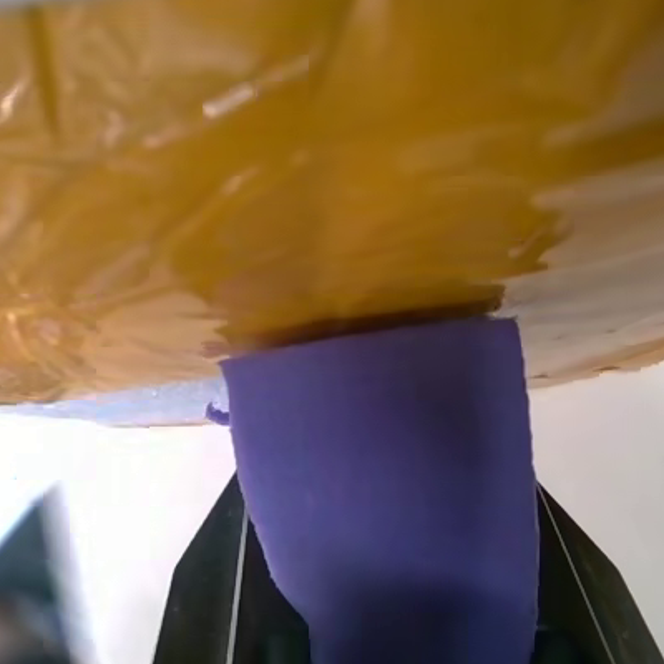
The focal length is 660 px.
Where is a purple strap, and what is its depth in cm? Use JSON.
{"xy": [384, 440], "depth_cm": 5.7}
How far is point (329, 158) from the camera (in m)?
0.044
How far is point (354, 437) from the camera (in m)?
0.058
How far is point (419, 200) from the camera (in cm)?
4.8
